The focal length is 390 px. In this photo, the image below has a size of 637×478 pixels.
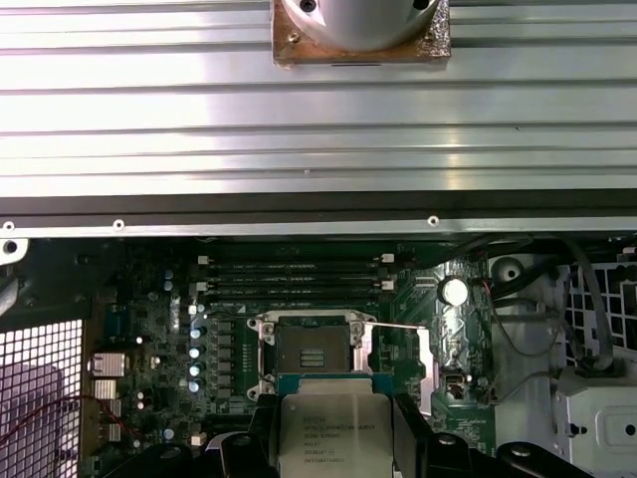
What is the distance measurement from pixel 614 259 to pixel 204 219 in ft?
0.919

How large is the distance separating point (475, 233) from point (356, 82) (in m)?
0.232

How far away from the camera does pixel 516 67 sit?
354 mm

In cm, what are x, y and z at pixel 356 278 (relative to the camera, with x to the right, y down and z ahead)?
(3.0, 2.7, 31.5)

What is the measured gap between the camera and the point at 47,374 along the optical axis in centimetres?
24.5

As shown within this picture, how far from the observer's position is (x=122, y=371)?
28.6cm

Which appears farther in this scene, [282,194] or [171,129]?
[171,129]

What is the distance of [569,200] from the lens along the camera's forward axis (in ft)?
0.559

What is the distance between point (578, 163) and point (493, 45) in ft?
0.433

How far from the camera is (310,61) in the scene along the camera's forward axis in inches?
13.79

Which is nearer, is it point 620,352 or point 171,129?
point 620,352

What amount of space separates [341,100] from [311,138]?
4.5cm

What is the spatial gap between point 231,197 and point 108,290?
0.180 metres

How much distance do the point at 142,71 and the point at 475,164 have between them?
1.031 feet

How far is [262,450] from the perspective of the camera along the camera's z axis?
10.2 cm

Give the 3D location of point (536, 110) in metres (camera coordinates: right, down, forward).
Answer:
(0.197, -0.121, 0.351)

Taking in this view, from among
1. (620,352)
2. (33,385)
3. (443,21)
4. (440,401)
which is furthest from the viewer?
(443,21)

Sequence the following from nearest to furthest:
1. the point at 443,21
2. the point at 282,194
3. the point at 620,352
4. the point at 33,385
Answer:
the point at 282,194 < the point at 33,385 < the point at 620,352 < the point at 443,21

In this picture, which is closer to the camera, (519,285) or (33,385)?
(33,385)

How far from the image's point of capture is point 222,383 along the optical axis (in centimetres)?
30.8

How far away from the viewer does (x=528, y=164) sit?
0.349m

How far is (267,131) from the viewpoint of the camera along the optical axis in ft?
1.160

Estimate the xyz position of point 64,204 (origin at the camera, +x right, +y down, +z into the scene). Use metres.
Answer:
(-0.113, -0.017, 0.172)
